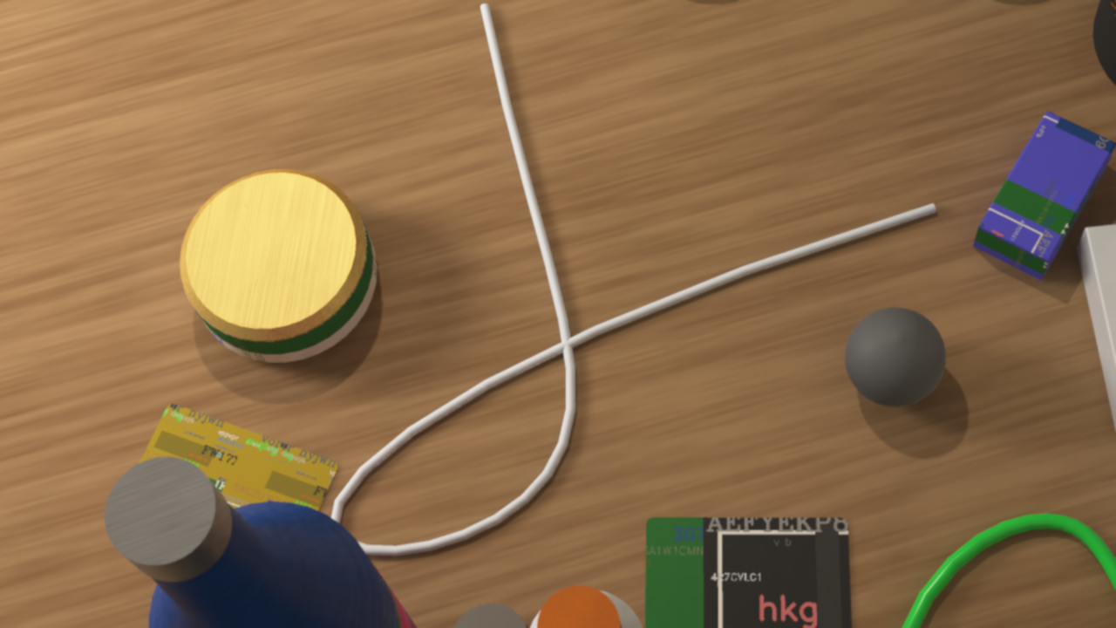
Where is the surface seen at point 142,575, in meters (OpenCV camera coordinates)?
(-0.182, 0.114, 0.787)

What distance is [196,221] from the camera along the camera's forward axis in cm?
81.4

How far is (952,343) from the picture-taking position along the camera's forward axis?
796mm

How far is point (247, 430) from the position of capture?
2.654 ft

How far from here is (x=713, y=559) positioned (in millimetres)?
767

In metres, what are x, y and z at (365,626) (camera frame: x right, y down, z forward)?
(-0.061, 0.099, 0.572)

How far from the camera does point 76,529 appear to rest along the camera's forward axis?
79.8 centimetres

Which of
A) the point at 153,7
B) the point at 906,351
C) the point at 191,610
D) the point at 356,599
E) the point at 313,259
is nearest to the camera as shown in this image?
the point at 191,610

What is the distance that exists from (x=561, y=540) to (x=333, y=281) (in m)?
0.15

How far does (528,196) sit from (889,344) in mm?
187

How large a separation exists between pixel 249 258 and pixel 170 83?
0.431 feet

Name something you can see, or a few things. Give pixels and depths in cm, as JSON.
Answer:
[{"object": "can", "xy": [279, 265], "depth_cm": 80.2}, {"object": "ball", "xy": [894, 357], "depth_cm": 75.2}]

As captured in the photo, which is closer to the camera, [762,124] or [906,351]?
[906,351]

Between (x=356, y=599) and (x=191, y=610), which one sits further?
(x=356, y=599)

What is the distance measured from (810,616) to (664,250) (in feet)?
0.59

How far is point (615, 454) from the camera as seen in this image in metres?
0.79

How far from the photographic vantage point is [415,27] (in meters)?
0.89

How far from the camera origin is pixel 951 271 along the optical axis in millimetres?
809
